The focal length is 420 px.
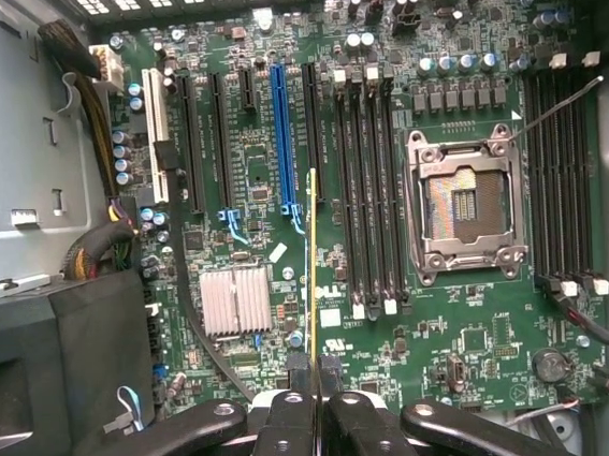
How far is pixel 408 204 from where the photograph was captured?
0.926ft

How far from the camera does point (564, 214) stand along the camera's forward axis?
0.282 m

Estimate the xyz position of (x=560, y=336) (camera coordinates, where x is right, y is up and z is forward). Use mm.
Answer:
(174, -74, 289)

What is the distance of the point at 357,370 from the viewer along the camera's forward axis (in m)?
0.288

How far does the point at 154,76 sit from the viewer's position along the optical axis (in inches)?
10.51

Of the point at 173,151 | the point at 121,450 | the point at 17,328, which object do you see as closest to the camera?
the point at 121,450

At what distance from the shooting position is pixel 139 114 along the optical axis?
278mm

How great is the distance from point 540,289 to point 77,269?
0.286 metres

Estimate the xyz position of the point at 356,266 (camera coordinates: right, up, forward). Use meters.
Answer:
(0.034, -0.026, 0.283)

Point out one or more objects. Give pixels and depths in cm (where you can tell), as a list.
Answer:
- ram (314,265)
- empty processor socket (466,200): 28.2 cm
- motherboard (270,233): 28.5 cm

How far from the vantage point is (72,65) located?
0.751ft

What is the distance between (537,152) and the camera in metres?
0.280

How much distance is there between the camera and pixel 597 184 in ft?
0.934

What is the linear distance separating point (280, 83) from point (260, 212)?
0.085 m

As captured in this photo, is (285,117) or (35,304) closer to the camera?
(35,304)

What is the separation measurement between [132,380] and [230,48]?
0.216 metres

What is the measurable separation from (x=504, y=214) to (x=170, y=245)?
22.4 cm

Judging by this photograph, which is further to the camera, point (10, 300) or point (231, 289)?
point (231, 289)
